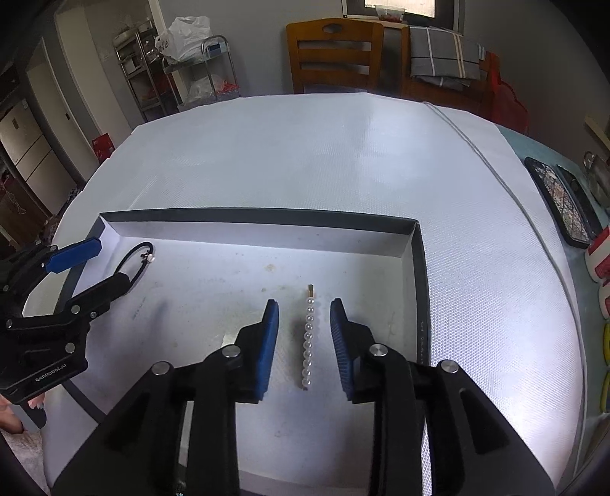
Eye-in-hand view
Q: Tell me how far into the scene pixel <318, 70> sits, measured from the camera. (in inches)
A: 31.1 in.
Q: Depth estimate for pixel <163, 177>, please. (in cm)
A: 26.4 cm.
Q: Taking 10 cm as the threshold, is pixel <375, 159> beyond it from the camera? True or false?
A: True.
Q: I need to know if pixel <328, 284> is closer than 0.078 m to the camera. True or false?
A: False.
